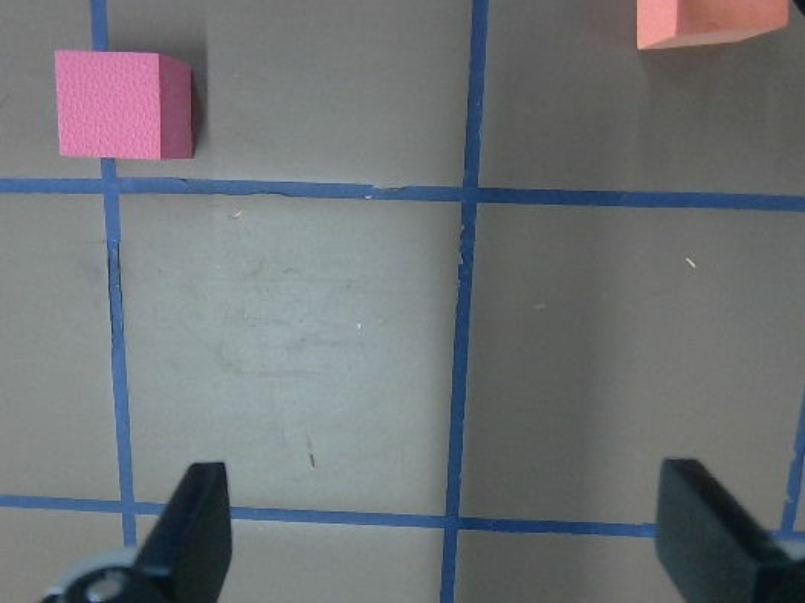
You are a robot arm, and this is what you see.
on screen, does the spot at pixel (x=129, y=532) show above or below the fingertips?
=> below
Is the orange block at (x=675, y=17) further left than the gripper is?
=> no
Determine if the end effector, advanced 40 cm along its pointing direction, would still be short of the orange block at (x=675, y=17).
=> no
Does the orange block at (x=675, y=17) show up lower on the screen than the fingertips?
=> no
